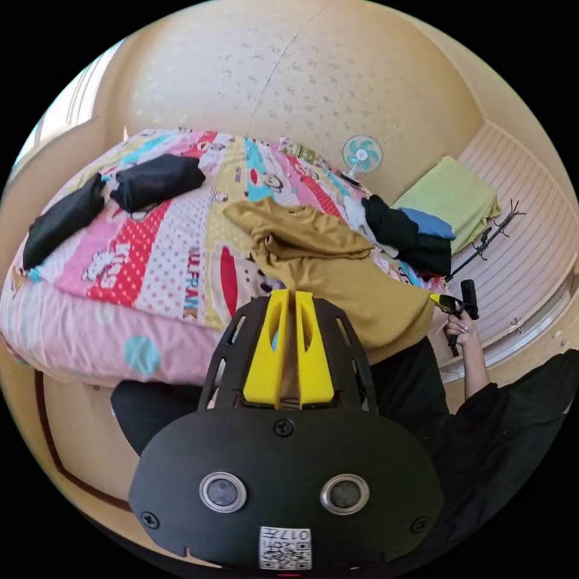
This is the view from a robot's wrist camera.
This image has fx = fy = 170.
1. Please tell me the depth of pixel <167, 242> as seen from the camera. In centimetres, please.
Depth: 28.8 centimetres.
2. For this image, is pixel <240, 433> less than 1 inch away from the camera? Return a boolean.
False
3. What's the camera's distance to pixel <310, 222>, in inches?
I'd estimate 21.4 inches.
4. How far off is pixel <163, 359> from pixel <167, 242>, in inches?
About 9.1 inches apart.
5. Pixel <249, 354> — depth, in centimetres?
I'd estimate 7.7 centimetres.
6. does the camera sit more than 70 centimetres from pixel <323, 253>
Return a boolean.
False
